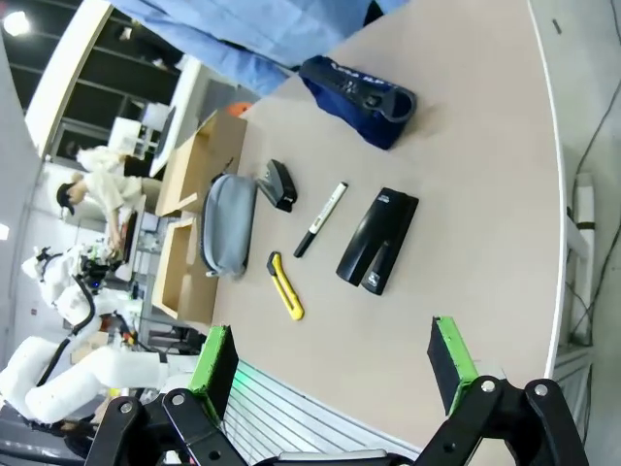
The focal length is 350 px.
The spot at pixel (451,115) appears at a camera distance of 36.9 cm.
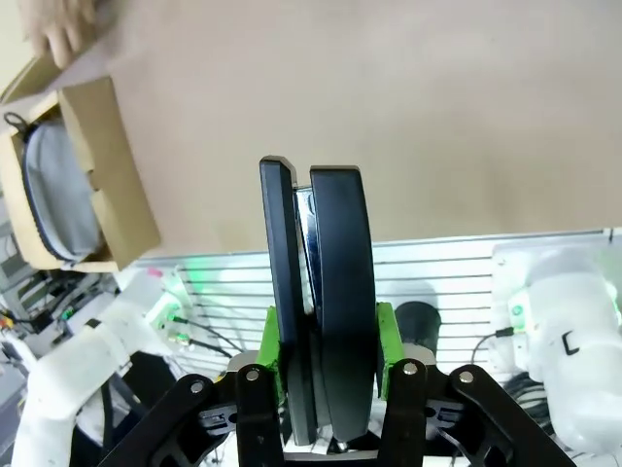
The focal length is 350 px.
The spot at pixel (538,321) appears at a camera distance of 38.7 cm.
